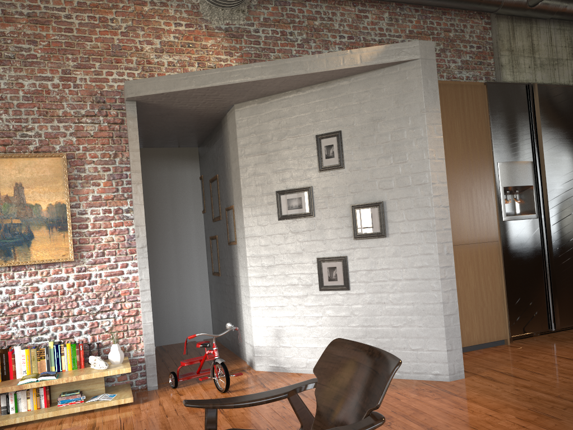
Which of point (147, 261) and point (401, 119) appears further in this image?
point (147, 261)

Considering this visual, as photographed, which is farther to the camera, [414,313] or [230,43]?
[230,43]

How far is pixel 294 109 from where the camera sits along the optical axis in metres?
5.21

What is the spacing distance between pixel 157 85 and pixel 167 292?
348 centimetres

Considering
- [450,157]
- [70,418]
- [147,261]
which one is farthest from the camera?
[450,157]

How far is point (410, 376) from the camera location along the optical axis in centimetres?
460

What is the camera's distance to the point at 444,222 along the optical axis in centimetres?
456

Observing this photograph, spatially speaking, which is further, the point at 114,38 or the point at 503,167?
the point at 503,167

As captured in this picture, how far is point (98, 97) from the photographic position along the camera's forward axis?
5.15 m

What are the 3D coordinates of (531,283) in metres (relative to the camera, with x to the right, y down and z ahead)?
(2.86, 0.81, 5.78)

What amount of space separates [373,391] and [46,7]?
4888mm

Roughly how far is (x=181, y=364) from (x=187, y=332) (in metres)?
2.53

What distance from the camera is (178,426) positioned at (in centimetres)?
385

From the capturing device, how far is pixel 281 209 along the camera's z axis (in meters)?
5.26

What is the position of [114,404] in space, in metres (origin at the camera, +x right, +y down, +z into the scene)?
(-1.55, 1.71, 4.42)

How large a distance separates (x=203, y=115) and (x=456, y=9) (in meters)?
3.79

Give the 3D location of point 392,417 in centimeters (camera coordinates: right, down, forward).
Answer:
(79, 152, 367)

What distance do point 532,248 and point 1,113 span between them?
5.89 metres

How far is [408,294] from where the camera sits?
4624mm

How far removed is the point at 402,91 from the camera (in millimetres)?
4679

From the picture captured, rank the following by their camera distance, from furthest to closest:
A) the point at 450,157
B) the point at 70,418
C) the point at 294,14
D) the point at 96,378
the point at 294,14
the point at 450,157
the point at 96,378
the point at 70,418

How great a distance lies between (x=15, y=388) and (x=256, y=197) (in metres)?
2.87

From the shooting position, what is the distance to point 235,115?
5.55 metres
